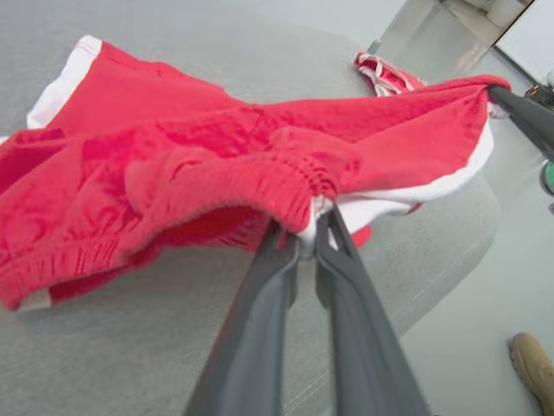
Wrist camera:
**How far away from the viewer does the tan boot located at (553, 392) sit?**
29.5 inches.

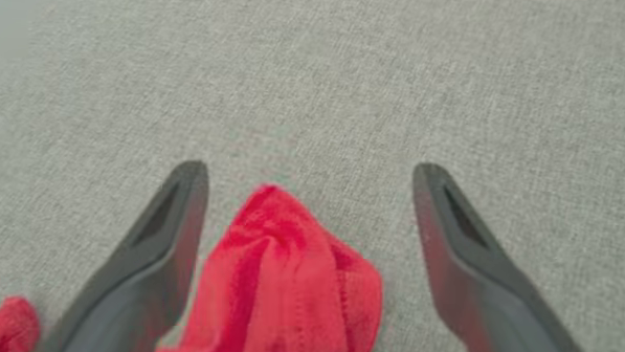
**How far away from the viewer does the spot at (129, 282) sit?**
3.0 inches.

